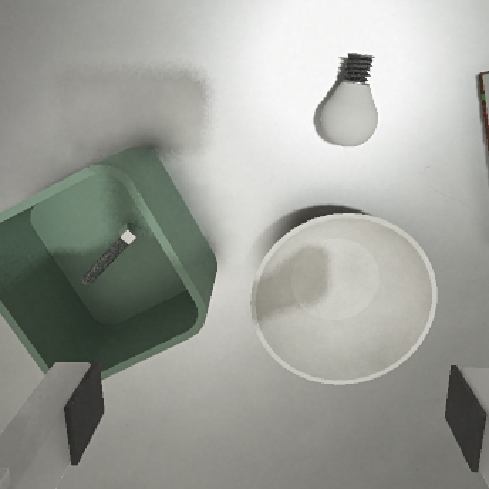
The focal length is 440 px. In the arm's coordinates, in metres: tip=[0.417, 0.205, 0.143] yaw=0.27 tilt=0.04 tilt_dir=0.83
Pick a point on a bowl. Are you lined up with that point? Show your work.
Bowl: pixel (343, 299)
Going straight down, the gripper lands at: (266, 222)
Offset right in the image ~ 0.053 m
Offset up in the image ~ -0.055 m
Image right, in the arm's axes = (cos(yaw), sin(yaw)) = (cos(0.27), sin(0.27)) = (0.964, 0.267)
Image up, in the arm's axes = (-sin(yaw), cos(yaw)) = (-0.267, 0.964)
Move = offset right * image right + offset up * image up = 0.053 * (0.964, 0.267) + (-0.055) * (-0.267, 0.964) = (0.066, -0.039) m
New position = tip + move = (0.417, 0.205) + (0.066, -0.039) = (0.483, 0.166) m
Distance to move = sqrt(0.066**2 + (-0.039)**2) = 0.077 m
Lined up (within 0.02 m)? 0.077 >= 0.02, so no
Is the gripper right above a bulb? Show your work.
Bulb: pixel (351, 105)
Going straight down, the gripper lands at: (266, 222)
Offset right in the image ~ 0.047 m
Offset up in the image ~ 0.078 m
Image right, in the arm's axes = (cos(yaw), sin(yaw)) = (cos(0.27), sin(0.27)) = (0.964, 0.267)
Image up, in the arm's axes = (-sin(yaw), cos(yaw)) = (-0.267, 0.964)
Move = offset right * image right + offset up * image up = 0.047 * (0.964, 0.267) + 0.078 * (-0.267, 0.964) = (0.024, 0.088) m
New position = tip + move = (0.417, 0.205) + (0.024, 0.088) = (0.441, 0.293) m
Distance to move = sqrt(0.024**2 + 0.088**2) = 0.091 m
Lined up (within 0.02 m)? 0.091 >= 0.02, so no
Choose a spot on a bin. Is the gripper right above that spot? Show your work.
Bin: pixel (73, 240)
Going straight down, the gripper lands at: (266, 222)
Offset right in the image ~ -0.129 m
Offset up in the image ~ -0.013 m
Image right, in the arm's axes = (cos(yaw), sin(yaw)) = (cos(0.27), sin(0.27)) = (0.964, 0.267)
Image up, in the arm's axes = (-sin(yaw), cos(yaw)) = (-0.267, 0.964)
Move = offset right * image right + offset up * image up = -0.129 * (0.964, 0.267) + (-0.013) * (-0.267, 0.964) = (-0.121, -0.047) m
New position = tip + move = (0.417, 0.205) + (-0.121, -0.047) = (0.296, 0.158) m
Distance to move = sqrt((-0.121)**2 + (-0.047)**2) = 0.130 m
Lined up (within 0.02 m)? 0.130 >= 0.02, so no
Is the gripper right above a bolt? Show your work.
Bolt: pixel (122, 242)
Going straight down, the gripper lands at: (266, 222)
Offset right in the image ~ -0.093 m
Offset up in the image ~ -0.010 m
Image right, in the arm's axes = (cos(yaw), sin(yaw)) = (cos(0.27), sin(0.27)) = (0.964, 0.267)
Image up, in the arm's axes = (-sin(yaw), cos(yaw)) = (-0.267, 0.964)
Move = offset right * image right + offset up * image up = -0.093 * (0.964, 0.267) + (-0.010) * (-0.267, 0.964) = (-0.087, -0.034) m
New position = tip + move = (0.417, 0.205) + (-0.087, -0.034) = (0.330, 0.171) m
Distance to move = sqrt((-0.087)**2 + (-0.034)**2) = 0.093 m
Lined up (within 0.02 m)? 0.093 >= 0.02, so no
